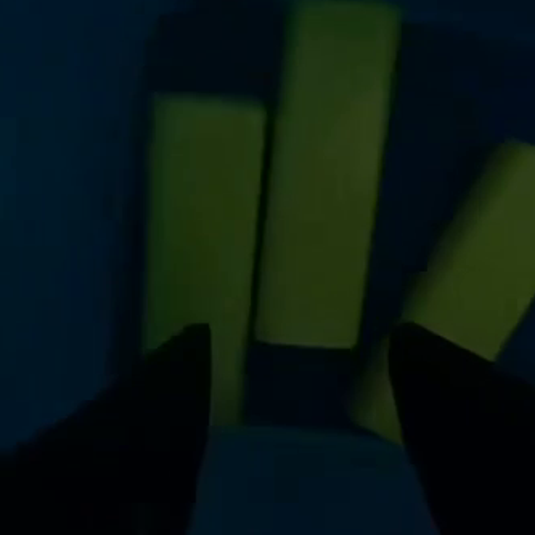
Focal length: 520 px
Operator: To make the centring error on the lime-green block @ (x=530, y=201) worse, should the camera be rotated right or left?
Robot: left
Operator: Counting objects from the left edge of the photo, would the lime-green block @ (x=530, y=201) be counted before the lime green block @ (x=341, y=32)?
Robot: no
